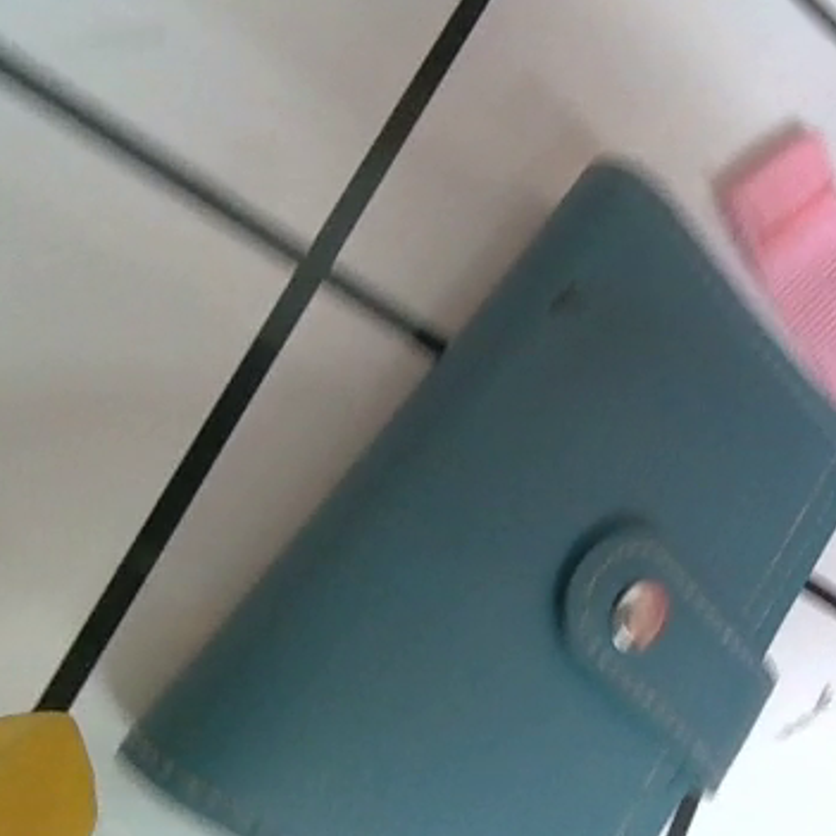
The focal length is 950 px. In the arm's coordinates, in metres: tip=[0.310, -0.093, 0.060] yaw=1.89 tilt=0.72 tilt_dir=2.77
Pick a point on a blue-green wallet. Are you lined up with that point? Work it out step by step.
Blue-green wallet: pixel (498, 725)
Where the gripper would land, going straight down: (423, 692)
Gap right in the picture ≈ 0.011 m
Gap up in the picture ≈ -0.006 m
Picture right, in the arm's axes = (cos(yaw), sin(yaw)) = (cos(1.89), sin(1.89)) = (-0.314, 0.949)
Picture up, in the arm's axes = (-sin(yaw), cos(yaw)) = (-0.949, -0.314)
Move = gap right · picture right + gap up · picture up = 0.011 · (-0.314, 0.949) + (-0.006) · (-0.949, -0.314) = (0.002, 0.012) m
Target = tip + move = (0.310, -0.093) + (0.002, 0.012) = (0.312, -0.081) m
Length of the move = √(0.002² + 0.012²) = 0.012 m
Lined up (within 0.02 m)? 0.012 < 0.02, so yes
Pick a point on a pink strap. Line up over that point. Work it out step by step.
Pink strap: pixel (832, 291)
Where the gripper would land, going straight down: (423, 692)
Gap right in the picture ≈ 0.086 m
Gap up in the picture ≈ 0.064 m
Picture right, in the arm's axes = (cos(yaw), sin(yaw)) = (cos(1.89), sin(1.89)) = (-0.314, 0.949)
Picture up, in the arm's axes = (-sin(yaw), cos(yaw)) = (-0.949, -0.314)
Move = gap right · picture right + gap up · picture up = 0.086 · (-0.314, 0.949) + 0.064 · (-0.949, -0.314) = (-0.088, 0.062) m
Target = tip + move = (0.310, -0.093) + (-0.088, 0.062) = (0.222, -0.031) m
Length of the move = √((-0.088)² + 0.062²) = 0.108 m
Lined up before moving (within 0.02 m)? 0.108 ≥ 0.02, so no
